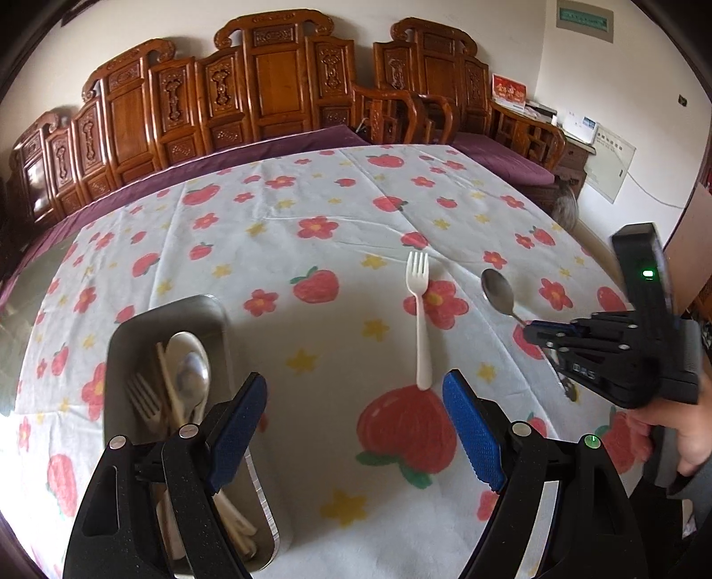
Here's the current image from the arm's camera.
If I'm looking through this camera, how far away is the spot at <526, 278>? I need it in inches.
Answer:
12.1
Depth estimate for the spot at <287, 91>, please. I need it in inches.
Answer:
35.0
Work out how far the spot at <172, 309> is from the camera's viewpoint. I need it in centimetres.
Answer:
19.9
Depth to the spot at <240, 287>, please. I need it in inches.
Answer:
11.1
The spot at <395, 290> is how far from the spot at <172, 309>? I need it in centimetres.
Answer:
21.9
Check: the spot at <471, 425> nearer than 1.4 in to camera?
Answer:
Nope.
